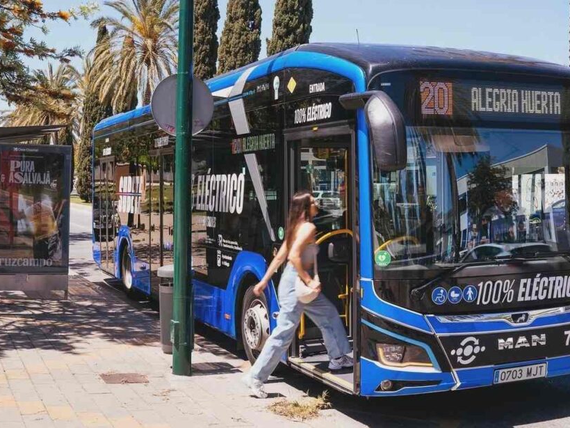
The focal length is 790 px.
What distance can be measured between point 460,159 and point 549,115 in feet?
3.12

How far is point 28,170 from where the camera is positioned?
39.8 ft

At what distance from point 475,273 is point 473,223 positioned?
39cm

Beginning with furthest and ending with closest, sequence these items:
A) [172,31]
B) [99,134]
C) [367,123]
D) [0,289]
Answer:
[172,31]
[99,134]
[0,289]
[367,123]

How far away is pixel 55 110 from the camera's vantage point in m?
12.8

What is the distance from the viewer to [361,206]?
597 cm

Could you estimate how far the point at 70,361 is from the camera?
831 centimetres

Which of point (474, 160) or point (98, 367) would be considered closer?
point (474, 160)

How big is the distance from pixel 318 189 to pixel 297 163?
34 centimetres

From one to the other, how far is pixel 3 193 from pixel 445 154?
824 cm

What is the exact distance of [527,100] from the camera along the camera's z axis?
629cm

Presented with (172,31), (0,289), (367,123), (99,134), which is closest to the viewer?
(367,123)

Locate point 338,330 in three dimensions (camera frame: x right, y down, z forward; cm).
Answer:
(44, 97, 661)

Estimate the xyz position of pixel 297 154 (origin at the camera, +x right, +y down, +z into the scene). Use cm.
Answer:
(12, -54, 716)

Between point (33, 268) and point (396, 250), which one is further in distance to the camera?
point (33, 268)

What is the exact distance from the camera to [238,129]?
8.44 m

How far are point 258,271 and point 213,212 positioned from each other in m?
1.50

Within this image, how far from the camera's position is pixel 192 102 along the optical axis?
25.8 feet

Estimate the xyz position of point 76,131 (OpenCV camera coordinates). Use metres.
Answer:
(-17.78, -7.07, 68.25)

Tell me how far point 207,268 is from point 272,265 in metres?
2.38

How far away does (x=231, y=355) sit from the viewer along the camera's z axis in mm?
9025

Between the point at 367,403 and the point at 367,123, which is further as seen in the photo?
the point at 367,403

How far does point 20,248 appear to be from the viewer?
12.2 m
